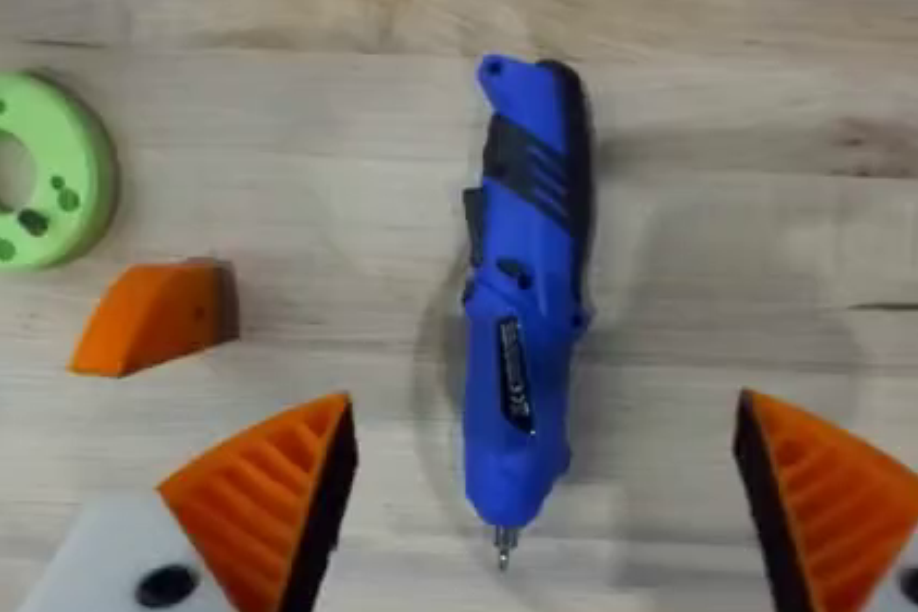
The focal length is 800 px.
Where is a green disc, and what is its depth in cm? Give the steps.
Location: (7, 170)
Edge pixels: (7, 72), (7, 268)
Span in pixels = 268 - 72 = 196 px
Real span ≈ 8.5 cm
Depth = focal length * real span / span in pixels = 800 * 8.5 / 196 = 34.7 cm
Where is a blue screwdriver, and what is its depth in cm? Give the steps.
Location: (523, 321)
Edge pixels: (522, 528), (532, 62)
Span in pixels = sqrt((532 - 522)^2 + (528 - 62)^2) = 466 px
Real span ≈ 19.9 cm
Depth = focal length * real span / span in pixels = 800 * 19.9 / 466 = 34.2 cm
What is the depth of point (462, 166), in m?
0.37
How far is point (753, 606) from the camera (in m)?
0.40
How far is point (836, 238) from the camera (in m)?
0.37
